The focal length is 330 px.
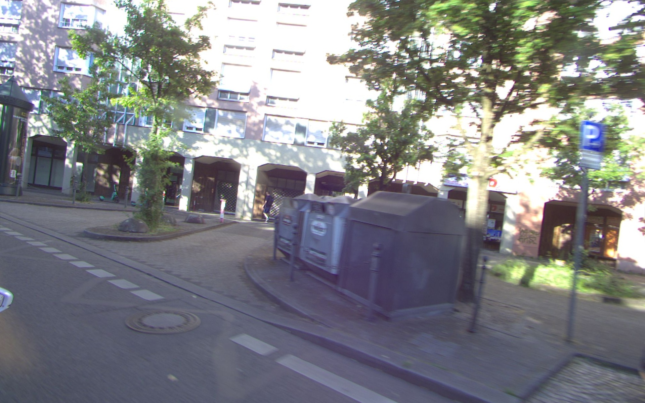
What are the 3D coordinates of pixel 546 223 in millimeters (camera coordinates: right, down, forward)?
(14109, 791, 20997)

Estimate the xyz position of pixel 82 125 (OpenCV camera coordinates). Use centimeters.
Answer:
(-1182, -401, 1623)

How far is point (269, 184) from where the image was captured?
2266 centimetres

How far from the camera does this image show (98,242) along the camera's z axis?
8310mm

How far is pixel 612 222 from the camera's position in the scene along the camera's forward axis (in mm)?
19476

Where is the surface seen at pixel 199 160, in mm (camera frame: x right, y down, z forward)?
(-7819, -3021, 20801)

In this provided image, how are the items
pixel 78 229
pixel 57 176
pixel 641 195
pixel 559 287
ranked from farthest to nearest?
pixel 57 176 → pixel 641 195 → pixel 78 229 → pixel 559 287

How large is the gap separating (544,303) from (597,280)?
3846 millimetres

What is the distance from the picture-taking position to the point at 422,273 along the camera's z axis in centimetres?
490

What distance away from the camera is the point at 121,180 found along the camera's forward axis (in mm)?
23196

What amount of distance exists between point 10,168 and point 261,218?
12.7 meters

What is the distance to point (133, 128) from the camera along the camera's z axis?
20.5 m

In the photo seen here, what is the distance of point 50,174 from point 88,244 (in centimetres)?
2149

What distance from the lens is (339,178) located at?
72.1 feet

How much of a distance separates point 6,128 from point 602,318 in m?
22.4

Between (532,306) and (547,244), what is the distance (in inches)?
674

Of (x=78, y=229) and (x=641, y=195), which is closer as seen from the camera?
(x=78, y=229)

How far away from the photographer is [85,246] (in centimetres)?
762

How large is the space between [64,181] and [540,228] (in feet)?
102

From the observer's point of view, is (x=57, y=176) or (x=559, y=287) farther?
(x=57, y=176)

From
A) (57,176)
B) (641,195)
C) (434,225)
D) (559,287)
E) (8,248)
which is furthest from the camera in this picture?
(57,176)

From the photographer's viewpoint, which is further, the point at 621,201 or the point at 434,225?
the point at 621,201

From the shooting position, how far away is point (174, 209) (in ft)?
70.1
